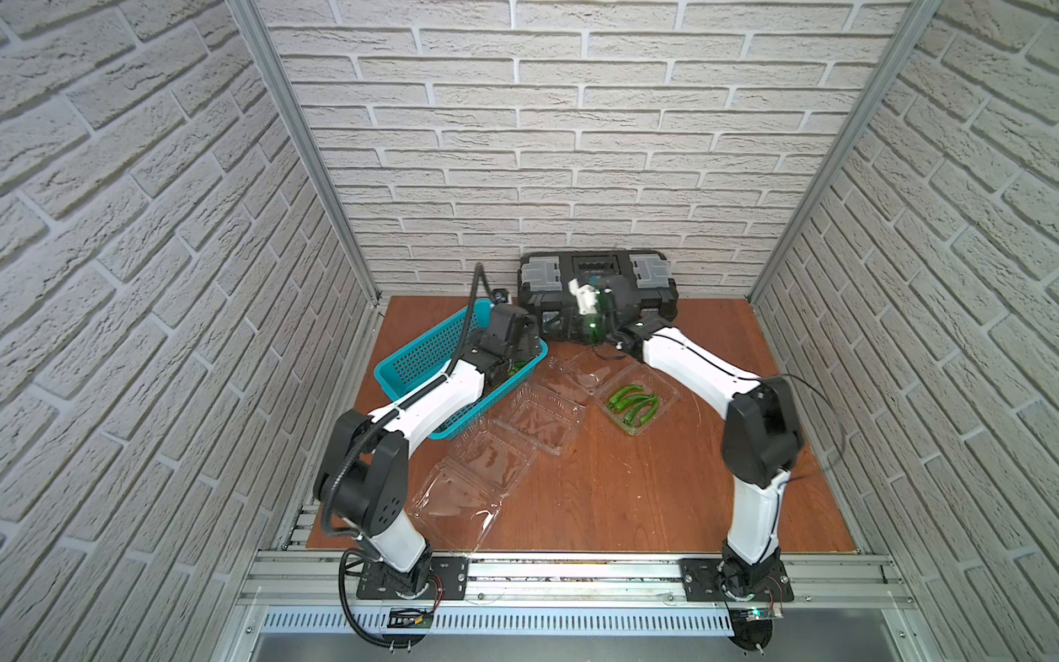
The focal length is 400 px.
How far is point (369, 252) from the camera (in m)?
1.157
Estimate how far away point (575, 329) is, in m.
0.804
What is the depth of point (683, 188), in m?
1.003
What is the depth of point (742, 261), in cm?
117.2
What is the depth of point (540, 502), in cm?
85.4
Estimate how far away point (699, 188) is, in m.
1.002
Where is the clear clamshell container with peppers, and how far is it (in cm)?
(468, 486), 83.4 cm
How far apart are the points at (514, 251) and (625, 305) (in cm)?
53.1
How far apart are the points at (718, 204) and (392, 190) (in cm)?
83.8
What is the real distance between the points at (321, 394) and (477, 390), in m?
0.596
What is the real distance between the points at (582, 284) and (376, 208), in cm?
60.7
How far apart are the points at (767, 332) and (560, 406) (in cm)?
71.8
